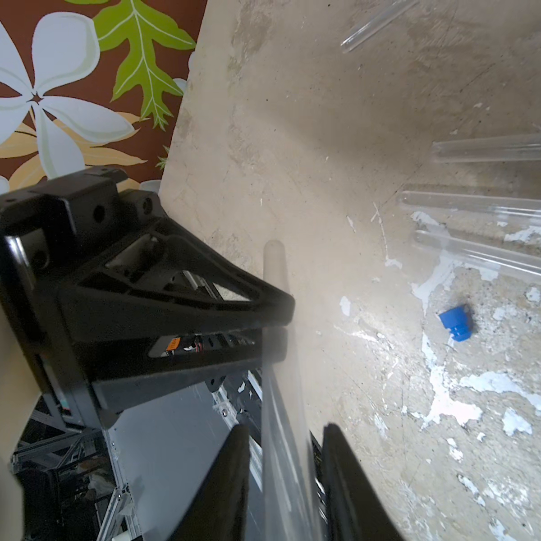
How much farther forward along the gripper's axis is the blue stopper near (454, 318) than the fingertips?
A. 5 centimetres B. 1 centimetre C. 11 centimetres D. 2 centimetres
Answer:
C.
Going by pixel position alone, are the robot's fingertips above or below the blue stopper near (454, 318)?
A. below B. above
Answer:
A.
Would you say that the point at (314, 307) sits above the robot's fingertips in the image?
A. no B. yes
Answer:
B.
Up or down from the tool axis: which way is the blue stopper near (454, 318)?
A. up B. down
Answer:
B.
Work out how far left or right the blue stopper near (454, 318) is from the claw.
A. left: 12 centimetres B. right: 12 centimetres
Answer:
B.
